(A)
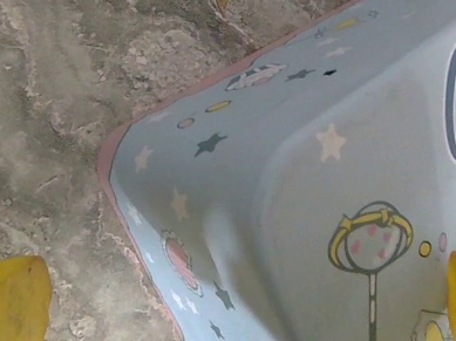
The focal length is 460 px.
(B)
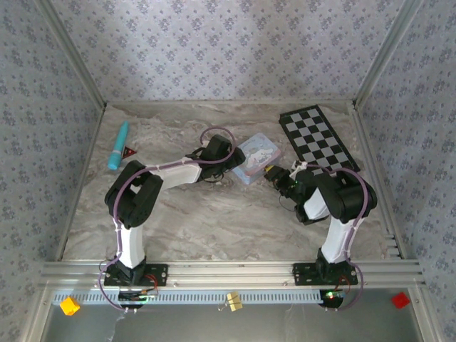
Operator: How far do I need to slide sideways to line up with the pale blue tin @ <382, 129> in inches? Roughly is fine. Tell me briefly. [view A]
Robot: That's 1 inch right.
